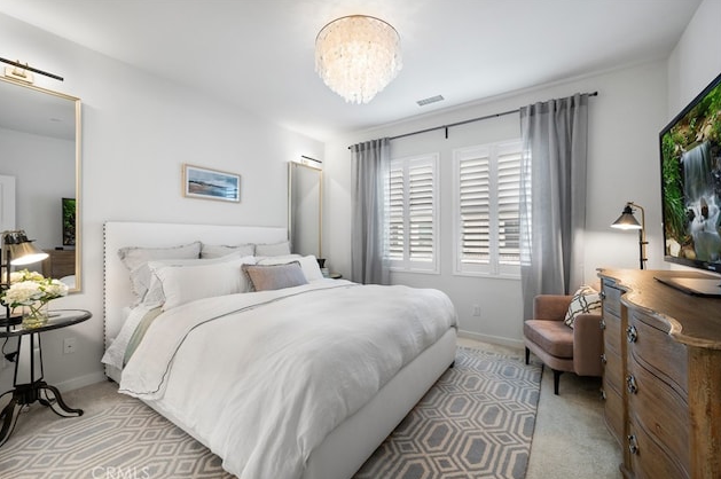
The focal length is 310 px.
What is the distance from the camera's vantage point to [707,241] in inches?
51.9

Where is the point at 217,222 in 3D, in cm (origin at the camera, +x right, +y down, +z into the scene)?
(-159, -18, 344)

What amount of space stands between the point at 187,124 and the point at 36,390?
8.12 feet

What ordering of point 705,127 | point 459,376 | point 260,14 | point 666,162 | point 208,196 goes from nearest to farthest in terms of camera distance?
point 705,127 < point 666,162 < point 260,14 < point 459,376 < point 208,196

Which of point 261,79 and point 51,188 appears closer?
point 51,188

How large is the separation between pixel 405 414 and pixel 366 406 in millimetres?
550

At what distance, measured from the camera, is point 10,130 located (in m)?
2.17

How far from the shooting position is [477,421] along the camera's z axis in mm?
2055

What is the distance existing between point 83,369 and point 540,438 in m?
3.35

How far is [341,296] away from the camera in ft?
8.23

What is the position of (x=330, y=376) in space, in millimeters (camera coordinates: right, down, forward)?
(-132, 601, 1369)

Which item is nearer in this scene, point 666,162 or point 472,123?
point 666,162

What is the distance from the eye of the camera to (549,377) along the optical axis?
2659mm

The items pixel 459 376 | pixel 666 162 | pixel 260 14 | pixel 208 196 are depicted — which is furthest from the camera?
pixel 208 196

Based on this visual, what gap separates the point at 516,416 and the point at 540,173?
227cm

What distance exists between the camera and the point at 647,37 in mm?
2444

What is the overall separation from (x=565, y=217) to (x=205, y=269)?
3315mm

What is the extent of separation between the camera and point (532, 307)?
3.23m

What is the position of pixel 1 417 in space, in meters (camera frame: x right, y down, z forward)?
(-2.22, 1.10, 1.92)

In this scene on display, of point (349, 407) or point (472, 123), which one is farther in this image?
point (472, 123)

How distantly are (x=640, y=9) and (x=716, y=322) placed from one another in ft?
7.77

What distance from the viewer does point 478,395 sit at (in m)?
2.37

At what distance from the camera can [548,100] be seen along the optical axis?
10.5ft
